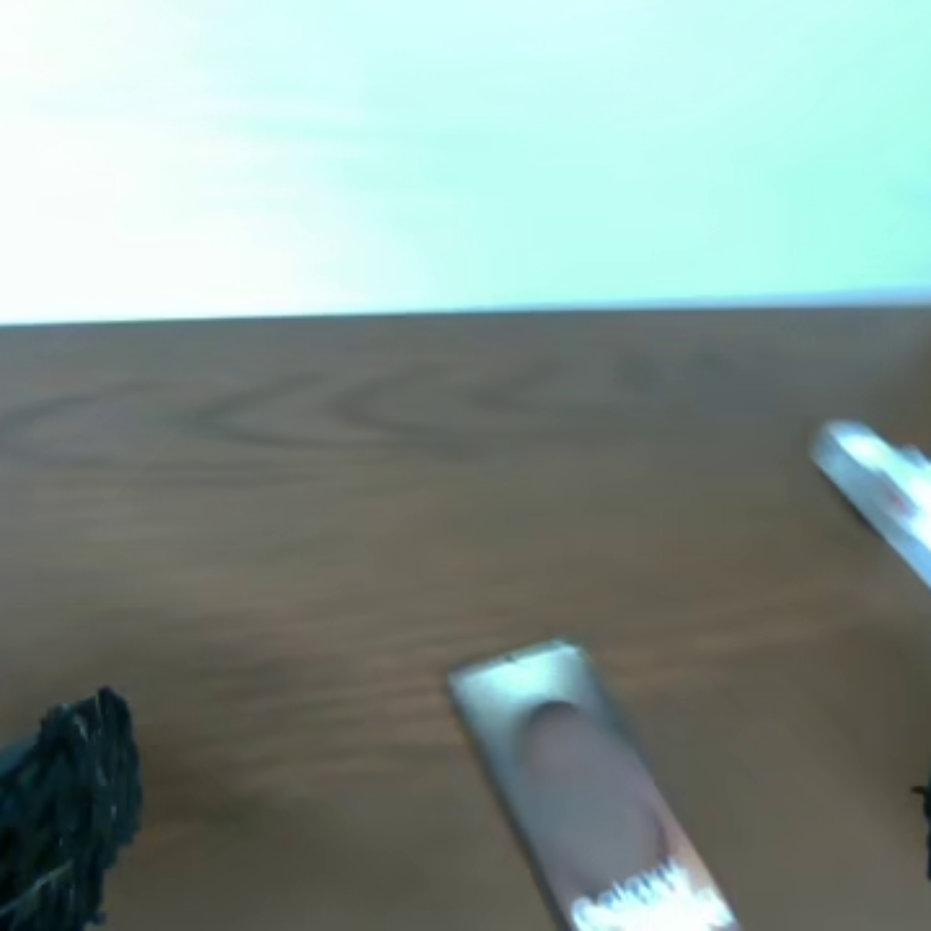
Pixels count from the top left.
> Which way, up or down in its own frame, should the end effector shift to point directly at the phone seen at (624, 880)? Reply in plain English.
In the gripper's own frame, the vertical direction toward the phone seen at (624, 880) is down.
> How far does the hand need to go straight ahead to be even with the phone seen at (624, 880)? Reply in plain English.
Projected onto the approach axis, the distance from the fingertips to the phone seen at (624, 880) comes to 7.4in.
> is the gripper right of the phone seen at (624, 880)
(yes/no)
No.
